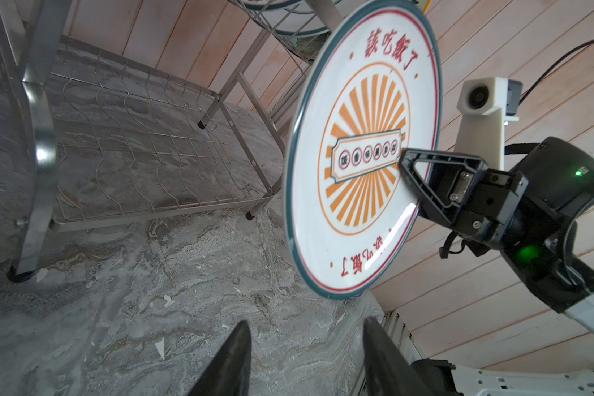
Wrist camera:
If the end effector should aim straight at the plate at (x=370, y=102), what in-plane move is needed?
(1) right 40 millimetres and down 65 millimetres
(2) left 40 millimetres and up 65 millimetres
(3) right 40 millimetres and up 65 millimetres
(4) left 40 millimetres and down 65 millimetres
3
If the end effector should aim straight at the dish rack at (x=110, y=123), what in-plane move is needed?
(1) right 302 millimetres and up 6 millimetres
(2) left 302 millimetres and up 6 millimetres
2
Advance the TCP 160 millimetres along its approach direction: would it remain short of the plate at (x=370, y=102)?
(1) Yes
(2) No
2
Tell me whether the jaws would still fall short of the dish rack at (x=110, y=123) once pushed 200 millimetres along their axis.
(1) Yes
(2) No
1
